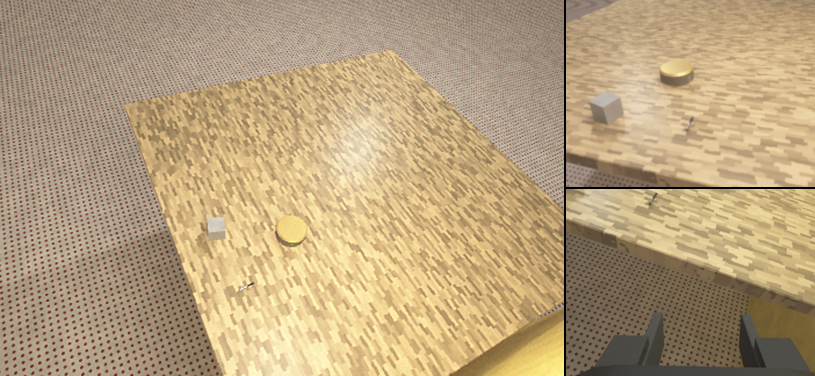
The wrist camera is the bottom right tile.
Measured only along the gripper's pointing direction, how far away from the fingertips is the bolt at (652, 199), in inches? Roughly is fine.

To be level with the bolt at (652, 199), the gripper must still advance 14 inches.

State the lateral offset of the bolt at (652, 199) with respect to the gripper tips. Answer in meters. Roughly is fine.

For the fingers to line up with the bolt at (652, 199), the hand should shift 0.10 meters left.

